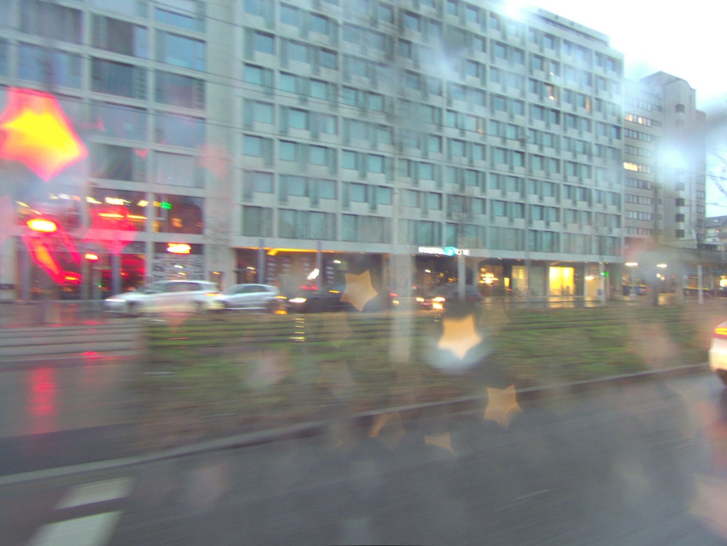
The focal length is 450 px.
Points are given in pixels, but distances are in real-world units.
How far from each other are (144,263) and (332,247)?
1541 centimetres

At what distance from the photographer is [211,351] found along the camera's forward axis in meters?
7.74

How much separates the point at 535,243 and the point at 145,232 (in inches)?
1582

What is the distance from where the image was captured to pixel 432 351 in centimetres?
840

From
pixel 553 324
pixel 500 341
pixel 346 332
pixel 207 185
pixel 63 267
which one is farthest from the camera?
pixel 207 185

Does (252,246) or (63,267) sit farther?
(252,246)

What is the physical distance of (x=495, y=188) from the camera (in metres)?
48.8

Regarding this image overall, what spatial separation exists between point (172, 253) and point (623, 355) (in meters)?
35.2

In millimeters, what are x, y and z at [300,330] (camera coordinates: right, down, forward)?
(-1593, 1377, 11328)

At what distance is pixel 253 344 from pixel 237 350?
575 mm

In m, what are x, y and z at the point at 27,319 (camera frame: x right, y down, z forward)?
(-9.93, 1.31, 13.61)

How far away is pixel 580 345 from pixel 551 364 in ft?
8.49

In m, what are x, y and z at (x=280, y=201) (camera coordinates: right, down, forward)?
(-7.00, -5.83, 38.16)

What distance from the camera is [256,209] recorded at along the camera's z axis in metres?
37.3

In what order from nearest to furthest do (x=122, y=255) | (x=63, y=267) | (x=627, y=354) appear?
(x=627, y=354), (x=63, y=267), (x=122, y=255)

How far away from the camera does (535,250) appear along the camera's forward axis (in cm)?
5108

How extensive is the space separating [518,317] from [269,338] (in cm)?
926

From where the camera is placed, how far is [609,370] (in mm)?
6531

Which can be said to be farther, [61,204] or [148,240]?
[148,240]

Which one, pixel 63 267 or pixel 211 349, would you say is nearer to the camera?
pixel 211 349

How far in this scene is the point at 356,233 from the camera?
4141cm

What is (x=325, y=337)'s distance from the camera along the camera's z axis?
9.62 m

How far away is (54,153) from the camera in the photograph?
45.2ft
